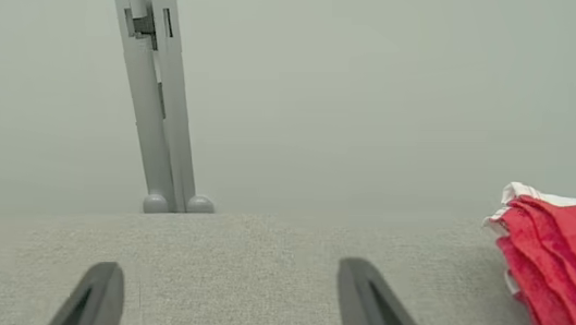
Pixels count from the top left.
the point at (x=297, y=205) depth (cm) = 78.8
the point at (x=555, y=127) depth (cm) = 74.1
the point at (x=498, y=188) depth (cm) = 77.2
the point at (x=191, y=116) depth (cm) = 74.3
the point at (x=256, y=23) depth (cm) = 69.3
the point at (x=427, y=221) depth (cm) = 46.2
